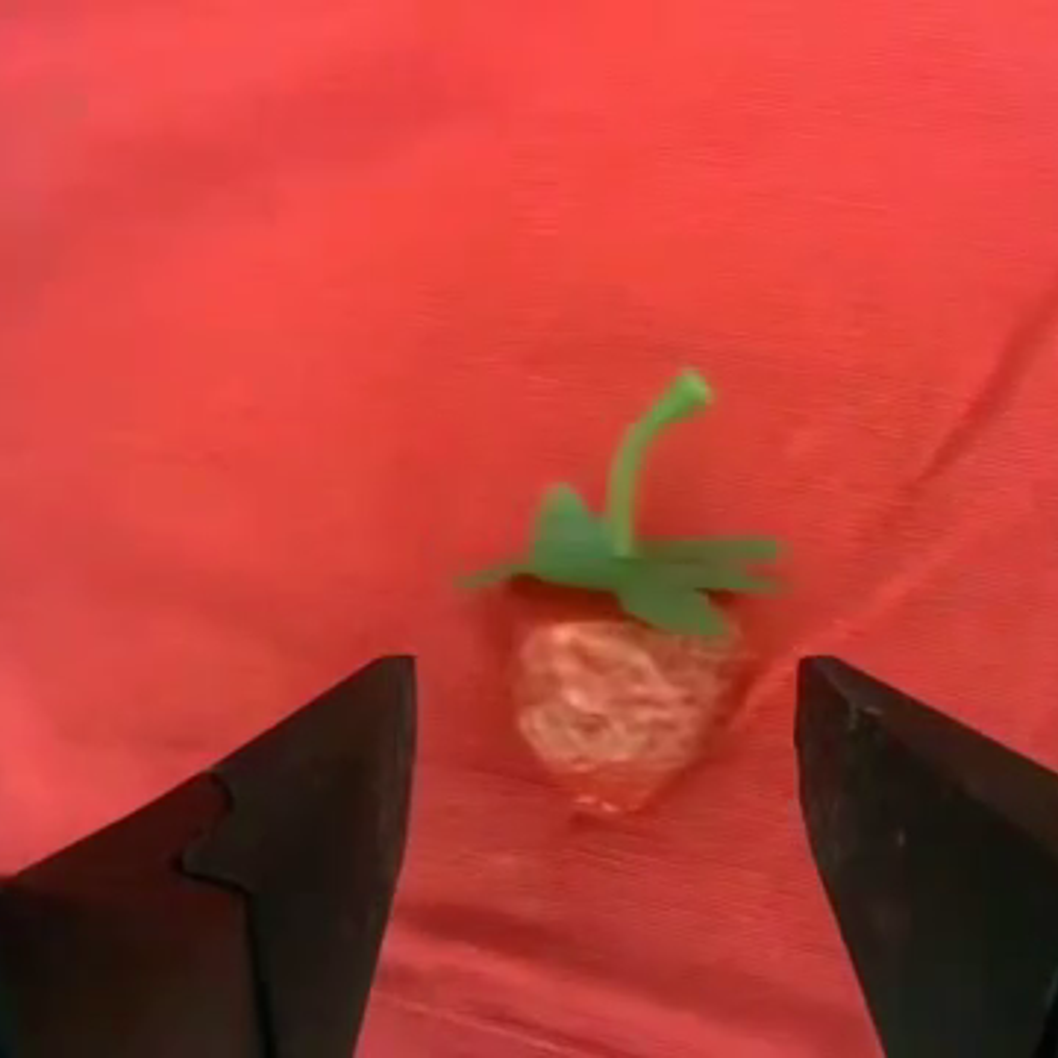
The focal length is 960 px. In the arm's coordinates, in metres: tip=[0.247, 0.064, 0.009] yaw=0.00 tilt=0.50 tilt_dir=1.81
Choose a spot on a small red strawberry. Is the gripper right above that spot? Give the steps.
Small red strawberry: at (606, 674)
Where the gripper would land: (610, 702)
Offset right in the image: about -0.001 m
Offset up in the image: about 0.003 m
Image right, in the arm's axes = (cos(yaw), sin(yaw)) = (cos(0.00), sin(0.00)) = (1.000, 0.000)
Image up, in the arm's axes = (-sin(yaw), cos(yaw)) = (0.000, 1.000)
Move = offset right * image right + offset up * image up = -0.001 * (1.000, 0.000) + 0.003 * (0.000, 1.000) = (-0.001, 0.003) m
Goal = tip + move = (0.247, 0.064) + (-0.001, 0.003) = (0.246, 0.067) m
Length of the move = sqrt((-0.001)^2 + 0.003^2) = 0.003 m
Lined up (within 0.02 m)? 0.003 < 0.02, so yes
